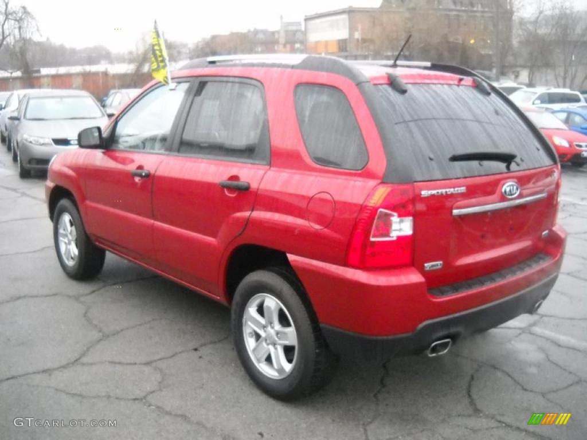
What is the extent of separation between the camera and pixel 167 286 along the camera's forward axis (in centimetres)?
573

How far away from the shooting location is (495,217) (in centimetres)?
341

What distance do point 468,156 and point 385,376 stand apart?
4.89 ft

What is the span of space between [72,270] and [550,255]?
4000mm

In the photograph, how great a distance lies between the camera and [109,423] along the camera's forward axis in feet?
11.2

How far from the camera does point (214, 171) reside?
3953 millimetres

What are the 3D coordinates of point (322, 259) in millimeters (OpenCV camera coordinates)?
(142, 193, 3203)

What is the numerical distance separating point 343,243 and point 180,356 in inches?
67.7

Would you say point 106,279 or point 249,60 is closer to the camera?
point 249,60

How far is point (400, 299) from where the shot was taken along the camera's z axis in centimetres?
304

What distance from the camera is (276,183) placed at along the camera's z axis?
3.49m

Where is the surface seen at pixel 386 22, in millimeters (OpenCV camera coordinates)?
(5378, -11435, 37719)

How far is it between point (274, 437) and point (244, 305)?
798 millimetres

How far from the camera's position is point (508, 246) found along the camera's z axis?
354 centimetres

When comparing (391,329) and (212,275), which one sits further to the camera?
(212,275)

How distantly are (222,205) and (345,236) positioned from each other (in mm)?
1021

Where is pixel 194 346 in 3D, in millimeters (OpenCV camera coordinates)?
(-669, 859, 4422)

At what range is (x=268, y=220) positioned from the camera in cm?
349

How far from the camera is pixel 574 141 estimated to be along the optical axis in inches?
587

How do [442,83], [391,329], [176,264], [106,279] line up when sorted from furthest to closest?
[106,279]
[176,264]
[442,83]
[391,329]

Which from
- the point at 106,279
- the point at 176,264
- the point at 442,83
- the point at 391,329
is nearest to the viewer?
the point at 391,329

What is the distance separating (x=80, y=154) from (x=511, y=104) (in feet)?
11.4

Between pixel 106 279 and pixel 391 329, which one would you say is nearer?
pixel 391 329
